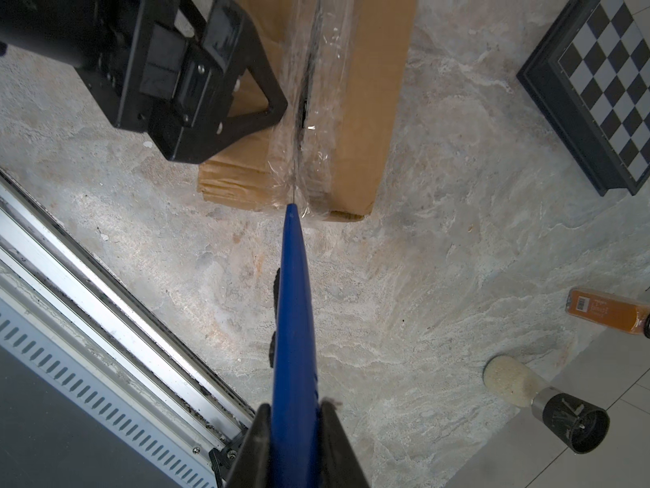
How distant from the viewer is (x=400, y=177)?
0.394 meters

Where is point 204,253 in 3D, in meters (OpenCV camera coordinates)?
(-0.150, 0.011, 0.321)

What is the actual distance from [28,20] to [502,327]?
0.598m

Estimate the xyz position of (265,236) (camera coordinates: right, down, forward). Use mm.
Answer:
(-78, -8, 344)

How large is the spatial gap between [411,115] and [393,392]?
1.246 ft

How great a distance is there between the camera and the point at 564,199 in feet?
1.606

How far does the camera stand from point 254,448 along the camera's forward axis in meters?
0.060

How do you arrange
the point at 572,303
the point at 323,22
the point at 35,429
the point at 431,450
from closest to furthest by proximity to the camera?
the point at 323,22
the point at 35,429
the point at 431,450
the point at 572,303

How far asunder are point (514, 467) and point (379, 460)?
267mm

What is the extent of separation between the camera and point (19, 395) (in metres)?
0.265

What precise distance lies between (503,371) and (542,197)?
260 mm

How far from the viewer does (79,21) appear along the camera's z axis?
0.333 ft

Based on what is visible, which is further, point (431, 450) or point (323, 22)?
point (431, 450)

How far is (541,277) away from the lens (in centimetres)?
49.9

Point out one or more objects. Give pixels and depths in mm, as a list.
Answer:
- express box (370, 106): 201 mm
- blue utility knife (294, 316): 86 mm
- marbled stone-look table (441, 212): 422 mm

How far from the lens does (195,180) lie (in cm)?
30.9

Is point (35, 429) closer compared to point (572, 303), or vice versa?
point (35, 429)

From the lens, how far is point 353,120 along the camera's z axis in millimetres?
198
